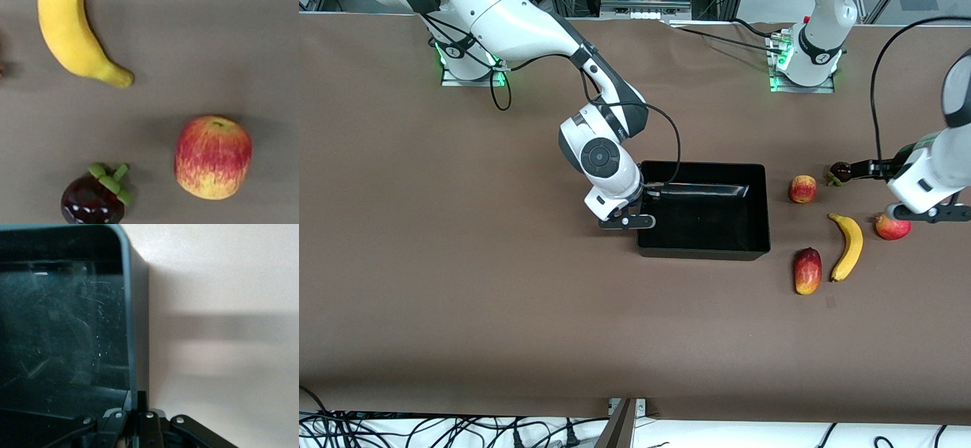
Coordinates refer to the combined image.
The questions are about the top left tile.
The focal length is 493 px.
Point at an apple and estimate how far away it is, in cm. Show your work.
Location: (212, 156)
Endpoints: (200, 198), (224, 117)
Size in the image = sqrt((224 - 200)**2 + (198 - 117)**2) = 84 px
True size ~ 7.6 cm
Distance from the camera = focal length * true size / size in the image = 493 * 7.6 / 84 = 44.6 cm
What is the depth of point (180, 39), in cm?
43.7
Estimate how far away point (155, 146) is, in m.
0.485
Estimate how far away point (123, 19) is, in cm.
43.1
